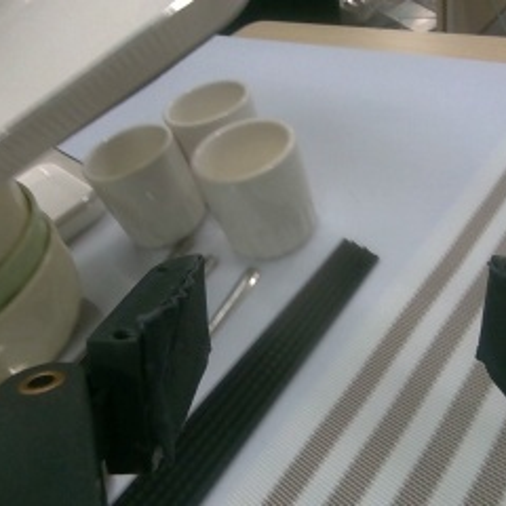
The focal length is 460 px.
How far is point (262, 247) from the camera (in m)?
0.287
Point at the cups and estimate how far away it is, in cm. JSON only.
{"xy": [251, 184], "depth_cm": 25.2}
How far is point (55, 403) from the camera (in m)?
0.062
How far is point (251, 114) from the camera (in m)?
0.323
